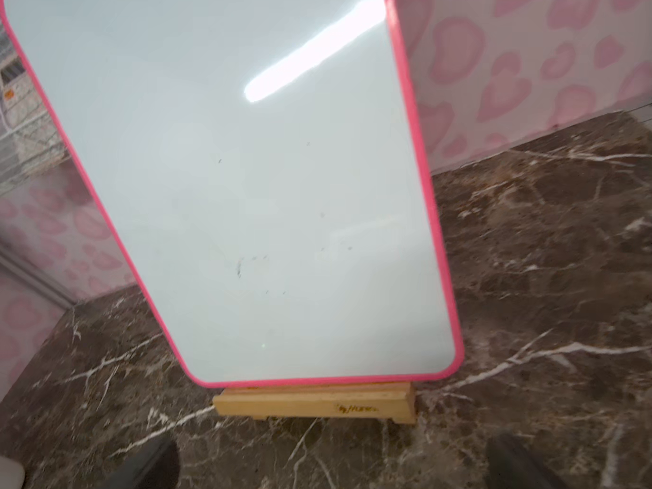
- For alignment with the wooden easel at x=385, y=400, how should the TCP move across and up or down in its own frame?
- Right by 0.043 metres, down by 0.099 metres.
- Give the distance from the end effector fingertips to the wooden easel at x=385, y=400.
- 0.155 metres.
